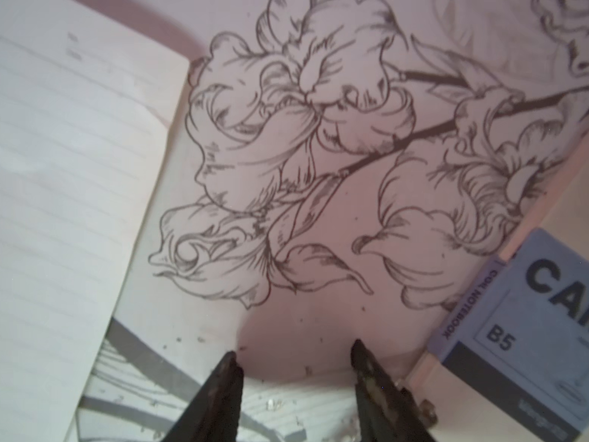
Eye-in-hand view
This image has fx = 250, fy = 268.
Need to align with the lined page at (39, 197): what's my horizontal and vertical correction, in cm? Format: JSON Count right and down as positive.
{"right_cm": -9.8, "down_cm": -5.3}
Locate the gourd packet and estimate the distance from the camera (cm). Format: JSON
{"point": null, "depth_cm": null}
